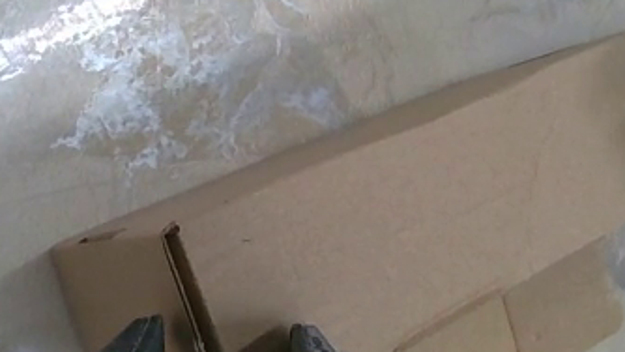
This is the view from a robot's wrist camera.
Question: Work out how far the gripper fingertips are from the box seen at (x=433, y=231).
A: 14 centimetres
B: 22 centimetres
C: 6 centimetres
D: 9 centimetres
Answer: C

